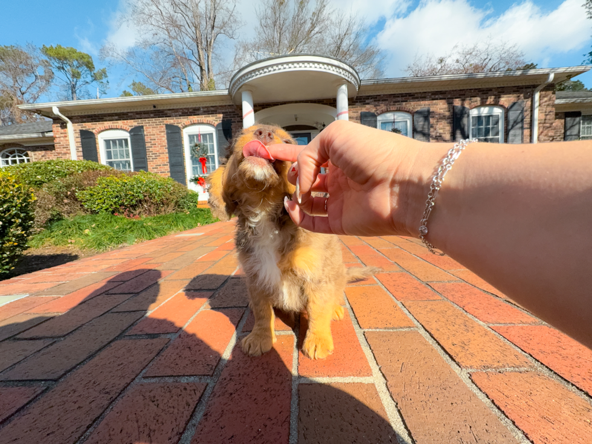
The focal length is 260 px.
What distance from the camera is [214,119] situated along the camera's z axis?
1218 cm

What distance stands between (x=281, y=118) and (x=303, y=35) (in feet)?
34.3

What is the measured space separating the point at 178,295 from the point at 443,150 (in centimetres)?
259

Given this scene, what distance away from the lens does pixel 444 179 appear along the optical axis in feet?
3.10

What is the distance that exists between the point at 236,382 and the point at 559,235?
4.77 ft

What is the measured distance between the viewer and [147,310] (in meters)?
2.32

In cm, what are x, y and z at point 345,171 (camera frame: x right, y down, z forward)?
(23, -24, 121)

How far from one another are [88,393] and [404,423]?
154cm

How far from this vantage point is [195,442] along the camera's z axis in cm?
104

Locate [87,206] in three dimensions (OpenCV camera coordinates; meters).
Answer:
(-6.42, -0.46, 7.99)

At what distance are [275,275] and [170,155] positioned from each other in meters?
12.5

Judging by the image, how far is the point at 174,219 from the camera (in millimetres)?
8031

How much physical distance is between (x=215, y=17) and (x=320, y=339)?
24119 mm

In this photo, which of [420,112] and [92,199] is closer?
[92,199]

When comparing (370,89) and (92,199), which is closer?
(92,199)

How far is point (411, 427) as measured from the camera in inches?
40.8

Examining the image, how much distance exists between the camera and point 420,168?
3.37 feet

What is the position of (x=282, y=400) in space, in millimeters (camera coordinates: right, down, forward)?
(-65, 847, 1235)

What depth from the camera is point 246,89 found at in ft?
34.0

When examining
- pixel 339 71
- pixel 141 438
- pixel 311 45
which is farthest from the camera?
pixel 311 45

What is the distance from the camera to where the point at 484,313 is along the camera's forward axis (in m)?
1.91

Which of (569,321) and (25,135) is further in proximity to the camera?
(25,135)

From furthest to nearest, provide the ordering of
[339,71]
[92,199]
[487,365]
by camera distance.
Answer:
[339,71] → [92,199] → [487,365]
